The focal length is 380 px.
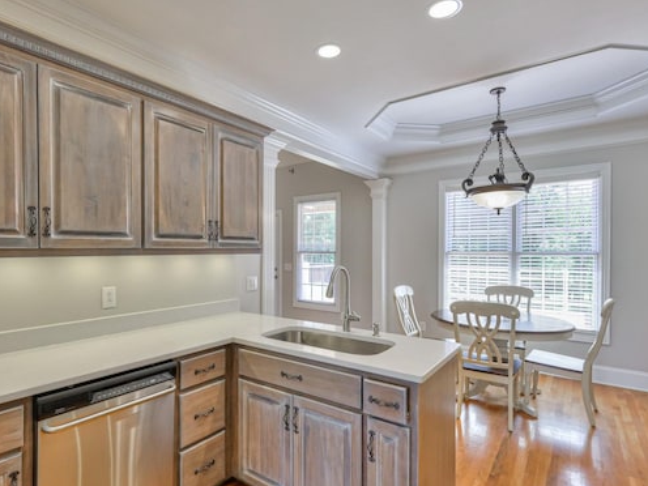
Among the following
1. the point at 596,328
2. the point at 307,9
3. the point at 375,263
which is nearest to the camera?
the point at 307,9

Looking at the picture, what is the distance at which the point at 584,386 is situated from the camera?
10.4 ft

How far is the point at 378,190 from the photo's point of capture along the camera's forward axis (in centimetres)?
545

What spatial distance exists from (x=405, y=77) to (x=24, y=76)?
2.40m

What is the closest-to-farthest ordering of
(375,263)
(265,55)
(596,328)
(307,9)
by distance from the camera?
1. (307,9)
2. (265,55)
3. (596,328)
4. (375,263)

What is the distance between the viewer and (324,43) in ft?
7.87

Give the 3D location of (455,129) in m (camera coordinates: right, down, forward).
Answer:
(1.48, -1.29, 4.54)

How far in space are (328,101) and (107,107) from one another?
1.89 meters

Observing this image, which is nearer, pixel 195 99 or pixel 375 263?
pixel 195 99

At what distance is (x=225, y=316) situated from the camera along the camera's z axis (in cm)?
281

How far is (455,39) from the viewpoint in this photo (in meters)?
2.43

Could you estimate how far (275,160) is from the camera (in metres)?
3.38

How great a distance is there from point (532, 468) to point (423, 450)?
147 cm

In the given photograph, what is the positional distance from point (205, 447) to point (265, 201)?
1936mm

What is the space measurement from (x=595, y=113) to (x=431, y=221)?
197 cm

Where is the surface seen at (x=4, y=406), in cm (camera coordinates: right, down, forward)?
(-116, 59, 124)

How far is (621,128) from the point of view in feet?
13.6

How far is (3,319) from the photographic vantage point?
1.71 metres

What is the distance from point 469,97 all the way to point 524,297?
2.20m

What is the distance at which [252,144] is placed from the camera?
2734 millimetres

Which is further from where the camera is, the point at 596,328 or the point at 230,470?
the point at 596,328

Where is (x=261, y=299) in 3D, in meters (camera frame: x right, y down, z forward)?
(-0.56, 0.50, 3.25)
